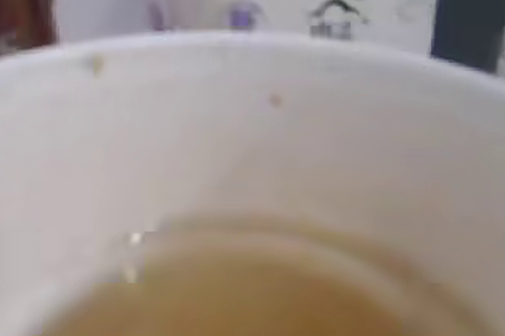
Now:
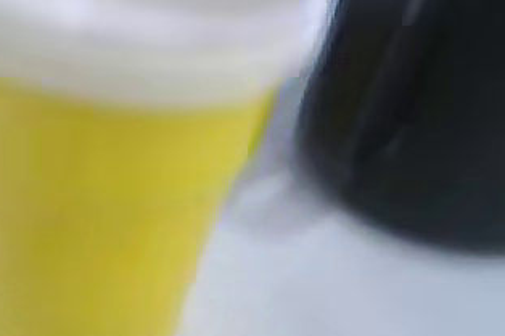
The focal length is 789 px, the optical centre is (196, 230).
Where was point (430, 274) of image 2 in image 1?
out of view
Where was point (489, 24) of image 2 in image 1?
out of view
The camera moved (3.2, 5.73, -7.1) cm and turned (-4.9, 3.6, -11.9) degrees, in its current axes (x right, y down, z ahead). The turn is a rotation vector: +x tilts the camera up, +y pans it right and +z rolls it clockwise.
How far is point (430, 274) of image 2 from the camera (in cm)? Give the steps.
In image 1: out of view, so can't triangulate
Depth by eye ≈ 22.3 cm
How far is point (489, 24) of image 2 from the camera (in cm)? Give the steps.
In image 1: out of view, so can't triangulate
Depth by eye ≈ 18.4 cm
